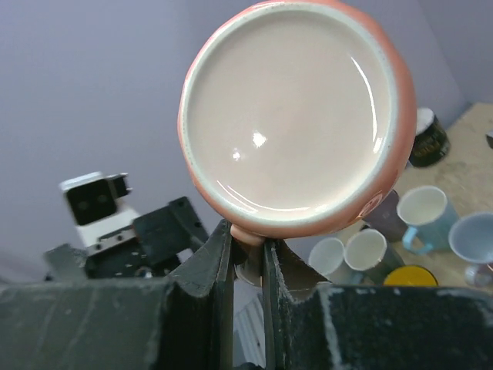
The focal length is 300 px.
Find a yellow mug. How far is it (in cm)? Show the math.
Pixel: (406, 275)
Opposite edges: (388, 275), (434, 276)
Size in the image = √((434 - 388)² + (276 - 275)²) = 46 px
Physical size ≈ 7.0 cm
Depth = focal length × physical size / size in the image = 300 × 7.0 / 46 = 45.7 cm
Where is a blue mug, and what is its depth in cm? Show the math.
Pixel: (425, 208)
Opposite edges: (423, 187), (433, 250)
Size in the image = √((433 - 423)² + (250 - 187)²) = 64 px
Physical size ≈ 11.7 cm
Depth = focal length × physical size / size in the image = 300 × 11.7 / 64 = 54.8 cm
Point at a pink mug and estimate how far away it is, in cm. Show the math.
Pixel: (296, 116)
Opposite edges: (179, 137), (414, 97)
Size in the image = √((414 - 179)² + (137 - 97)²) = 238 px
Physical size ≈ 7.5 cm
Depth = focal length × physical size / size in the image = 300 × 7.5 / 238 = 9.5 cm
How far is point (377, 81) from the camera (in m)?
0.09
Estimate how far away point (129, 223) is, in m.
0.30
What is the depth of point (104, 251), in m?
0.28
